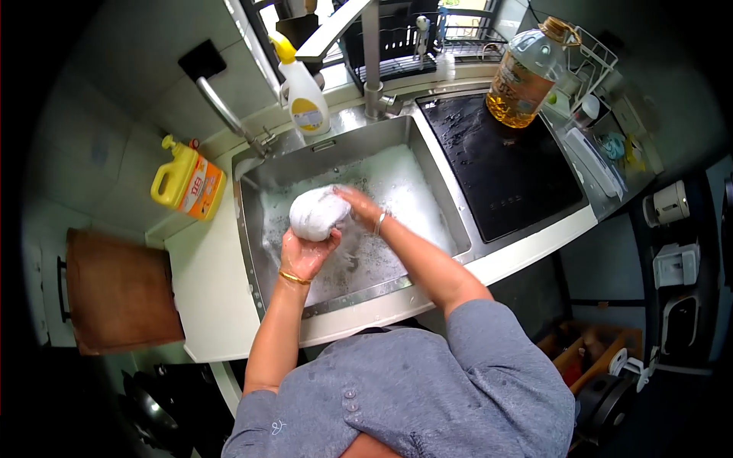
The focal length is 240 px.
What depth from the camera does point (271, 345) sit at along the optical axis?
312mm

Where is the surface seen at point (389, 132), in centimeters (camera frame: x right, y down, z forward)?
(2.6, -29.6, 65.8)

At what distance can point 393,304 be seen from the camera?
0.49m

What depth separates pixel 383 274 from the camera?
0.67 meters

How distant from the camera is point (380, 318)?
488mm

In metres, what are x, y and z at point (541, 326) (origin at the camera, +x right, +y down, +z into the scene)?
(0.990, 0.586, 1.120)

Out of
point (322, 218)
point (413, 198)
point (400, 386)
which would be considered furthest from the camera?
point (413, 198)

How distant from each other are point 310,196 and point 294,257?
0.371 feet

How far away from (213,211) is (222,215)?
32 mm

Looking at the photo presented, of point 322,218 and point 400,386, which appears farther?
point 322,218

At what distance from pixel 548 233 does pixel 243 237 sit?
83.8 centimetres

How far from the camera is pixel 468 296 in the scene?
317 mm

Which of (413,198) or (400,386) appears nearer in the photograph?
(400,386)

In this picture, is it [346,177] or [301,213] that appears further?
[346,177]

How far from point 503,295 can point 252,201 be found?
137.1 centimetres

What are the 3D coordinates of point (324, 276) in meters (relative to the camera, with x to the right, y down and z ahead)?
(-0.163, 0.130, 0.660)

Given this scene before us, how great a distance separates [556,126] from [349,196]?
0.73 metres

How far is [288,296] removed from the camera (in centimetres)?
36.1

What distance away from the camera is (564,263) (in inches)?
49.25

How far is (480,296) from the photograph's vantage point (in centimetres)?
31.5

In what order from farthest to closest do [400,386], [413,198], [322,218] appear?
[413,198] → [322,218] → [400,386]

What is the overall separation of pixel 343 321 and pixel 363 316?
0.148 feet

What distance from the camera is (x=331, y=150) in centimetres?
67.6
